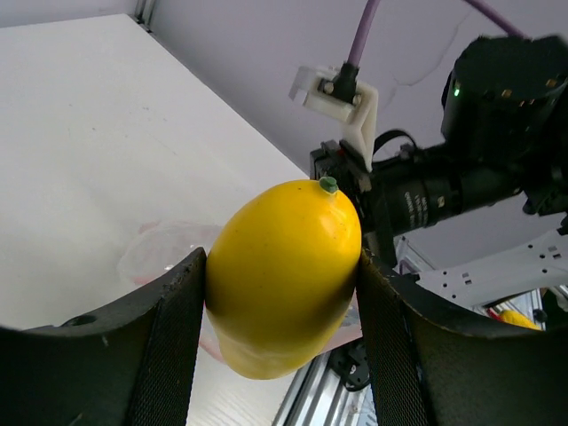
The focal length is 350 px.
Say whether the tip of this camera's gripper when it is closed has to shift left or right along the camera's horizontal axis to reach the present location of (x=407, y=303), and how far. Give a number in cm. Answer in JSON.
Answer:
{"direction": "right", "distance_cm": 3.3}

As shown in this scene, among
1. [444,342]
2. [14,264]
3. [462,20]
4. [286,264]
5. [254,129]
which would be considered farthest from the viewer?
[254,129]

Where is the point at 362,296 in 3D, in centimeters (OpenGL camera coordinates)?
(3.1, -3.4, -13.5)

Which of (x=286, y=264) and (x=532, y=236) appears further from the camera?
(x=532, y=236)

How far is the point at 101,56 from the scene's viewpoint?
0.655m

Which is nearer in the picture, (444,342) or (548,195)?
(444,342)

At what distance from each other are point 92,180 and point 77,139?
0.258 feet

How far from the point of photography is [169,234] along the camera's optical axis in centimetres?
51.7

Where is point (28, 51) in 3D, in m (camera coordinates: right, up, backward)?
(-0.421, 0.260, -0.571)

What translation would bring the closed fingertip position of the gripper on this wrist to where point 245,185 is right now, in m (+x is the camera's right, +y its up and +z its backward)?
(-0.073, 0.067, -0.513)

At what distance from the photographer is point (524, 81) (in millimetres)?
176

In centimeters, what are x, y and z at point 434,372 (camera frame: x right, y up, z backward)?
(3.1, -3.3, -7.0)

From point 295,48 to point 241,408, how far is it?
0.659 m

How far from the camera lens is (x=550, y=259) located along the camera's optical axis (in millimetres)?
415

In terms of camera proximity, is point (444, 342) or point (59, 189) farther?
point (59, 189)

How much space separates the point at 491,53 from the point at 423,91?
515 millimetres

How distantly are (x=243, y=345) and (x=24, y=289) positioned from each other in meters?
0.374

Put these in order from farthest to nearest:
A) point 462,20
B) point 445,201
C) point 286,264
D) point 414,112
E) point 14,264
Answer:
point 414,112
point 462,20
point 14,264
point 445,201
point 286,264

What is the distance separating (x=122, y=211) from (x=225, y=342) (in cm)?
41.9

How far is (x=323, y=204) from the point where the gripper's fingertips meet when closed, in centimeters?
3.9

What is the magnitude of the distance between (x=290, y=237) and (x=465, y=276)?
0.434 m

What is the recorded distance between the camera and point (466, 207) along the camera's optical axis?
0.239 meters

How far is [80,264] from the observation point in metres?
0.427

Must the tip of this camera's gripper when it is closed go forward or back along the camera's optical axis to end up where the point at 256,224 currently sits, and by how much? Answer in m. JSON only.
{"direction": "back", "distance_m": 0.028}

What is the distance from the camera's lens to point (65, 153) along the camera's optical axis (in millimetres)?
502

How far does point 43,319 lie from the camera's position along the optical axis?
1.231 feet

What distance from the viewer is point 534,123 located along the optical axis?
189 millimetres
